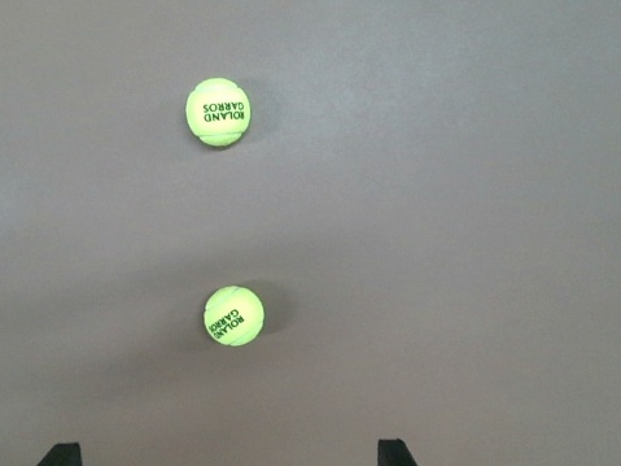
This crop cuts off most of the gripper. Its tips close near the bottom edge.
how to center the jaws on the tennis ball at x=218, y=112? left or right, up or down, how much
Answer in a sentence.

Relative to where the gripper currently aims, the tennis ball at x=218, y=112 lies 3.1 centimetres to the left and 17.4 centimetres up.

Teleop check — nudging the hand 20 centimetres forward, would it still be short of the tennis ball at x=218, y=112?

Yes.

